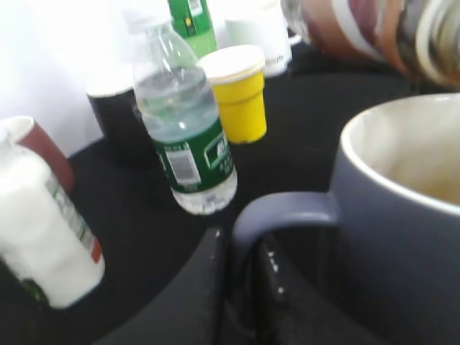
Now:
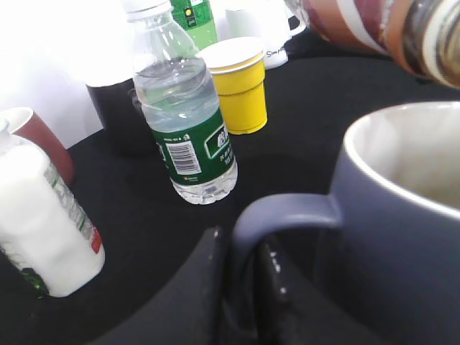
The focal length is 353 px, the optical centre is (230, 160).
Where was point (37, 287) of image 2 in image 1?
[37, 297]
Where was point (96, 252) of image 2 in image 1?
[96, 262]
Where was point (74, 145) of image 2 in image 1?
[75, 154]
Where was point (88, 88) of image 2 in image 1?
[89, 97]
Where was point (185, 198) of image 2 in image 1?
[185, 207]
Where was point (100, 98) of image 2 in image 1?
[101, 108]
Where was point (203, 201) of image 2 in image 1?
[203, 209]
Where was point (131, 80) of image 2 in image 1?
[132, 90]
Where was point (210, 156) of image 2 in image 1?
[210, 165]
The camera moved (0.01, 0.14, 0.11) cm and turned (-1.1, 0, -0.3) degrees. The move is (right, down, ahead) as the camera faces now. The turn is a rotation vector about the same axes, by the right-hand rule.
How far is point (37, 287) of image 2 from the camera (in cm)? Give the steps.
Same point in image 1: (37, 297)
Lens distortion: small
With the camera's turn undone = (37, 297) rotated by (1.1, 0, 0.3) degrees = (38, 288)
Shift in x = 38 - 37 = 1 px, too small to triangulate
Depth by eye: about 24.8 cm
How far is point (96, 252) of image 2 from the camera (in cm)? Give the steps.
Same point in image 1: (96, 262)
Lens distortion: small
With the camera's turn undone = (96, 262) rotated by (1.1, 0, 0.3) degrees = (96, 254)
Shift in y = 254 - 252 = 2 px, too small to triangulate
Depth by eye: about 26.3 cm
